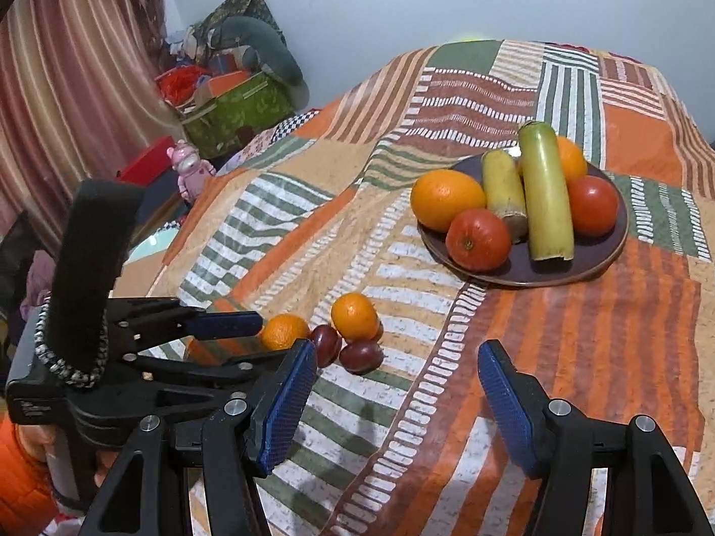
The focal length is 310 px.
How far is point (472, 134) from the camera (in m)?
0.39
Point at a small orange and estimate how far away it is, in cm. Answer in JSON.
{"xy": [442, 193], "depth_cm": 23.8}
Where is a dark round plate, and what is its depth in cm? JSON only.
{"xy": [596, 255], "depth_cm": 19.6}
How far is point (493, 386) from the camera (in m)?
0.10
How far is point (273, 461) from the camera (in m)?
0.06
